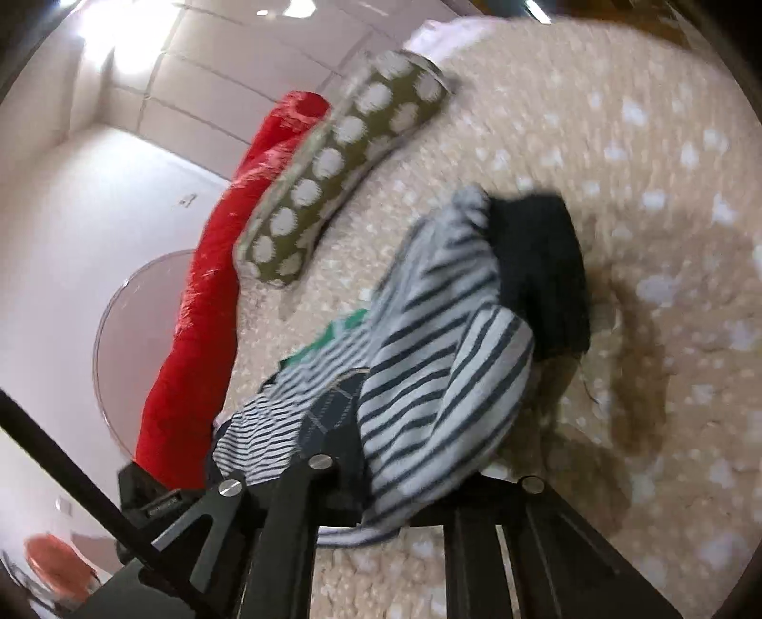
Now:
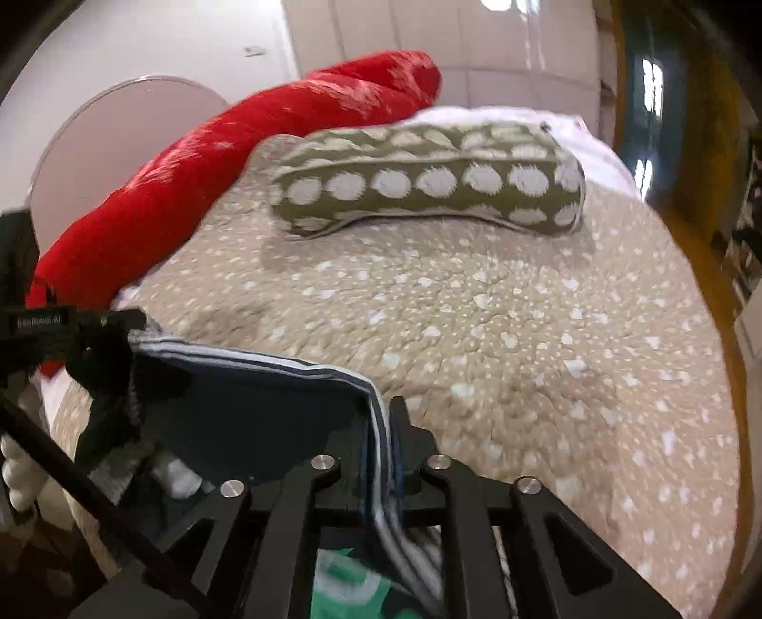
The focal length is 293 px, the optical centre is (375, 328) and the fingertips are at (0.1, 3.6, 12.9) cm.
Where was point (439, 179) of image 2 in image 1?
[327, 160]
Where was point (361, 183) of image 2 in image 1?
[289, 211]
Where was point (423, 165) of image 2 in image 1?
[311, 162]
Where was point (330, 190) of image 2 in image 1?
[276, 233]
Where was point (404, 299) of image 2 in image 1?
[361, 252]
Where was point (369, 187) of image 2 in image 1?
[296, 209]
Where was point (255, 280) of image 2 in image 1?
[281, 333]
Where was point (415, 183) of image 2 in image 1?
[317, 177]
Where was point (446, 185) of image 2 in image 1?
[335, 159]
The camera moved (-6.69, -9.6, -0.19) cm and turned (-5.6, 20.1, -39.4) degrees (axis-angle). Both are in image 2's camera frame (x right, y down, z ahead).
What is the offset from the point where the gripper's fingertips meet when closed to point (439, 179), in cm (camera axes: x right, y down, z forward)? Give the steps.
Match in image 1: (327, 160)
Lens distortion: too large to triangulate
Estimated depth ~ 27.3 cm
Right of the camera ~ 6.7 cm
Down from the camera ~ -15.5 cm
Offset = (right, down, depth) - fingertips = (6.7, -15.5, 27.3) - (0.1, 3.6, 12.9) = (6.6, -19.1, 14.4) cm
Between the fingers? no
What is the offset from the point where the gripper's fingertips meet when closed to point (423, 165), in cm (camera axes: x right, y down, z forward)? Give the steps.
Match in image 1: (311, 162)
Lens distortion: too large to triangulate
Estimated depth ~ 27.3 cm
Right of the camera ~ 5.1 cm
Down from the camera ~ -17.3 cm
Offset = (right, down, depth) - fingertips = (5.1, -17.3, 27.3) - (0.1, 3.6, 12.9) = (5.0, -20.9, 14.4) cm
Between the fingers? no
